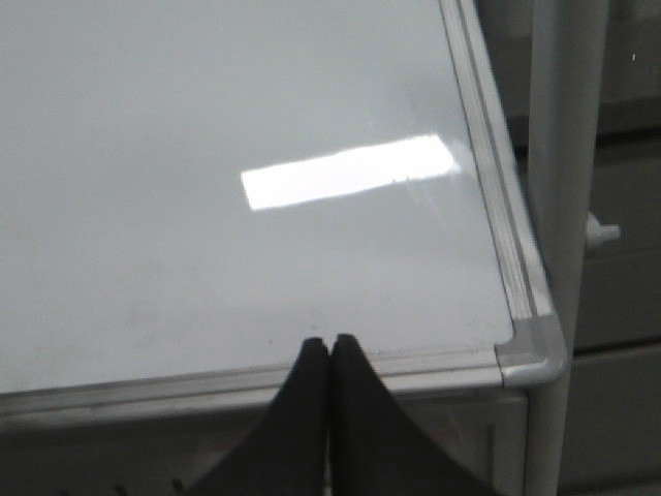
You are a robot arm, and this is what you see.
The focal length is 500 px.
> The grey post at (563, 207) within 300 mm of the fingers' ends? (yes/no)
yes
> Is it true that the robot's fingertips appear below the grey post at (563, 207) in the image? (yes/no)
yes
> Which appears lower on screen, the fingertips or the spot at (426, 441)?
the spot at (426, 441)
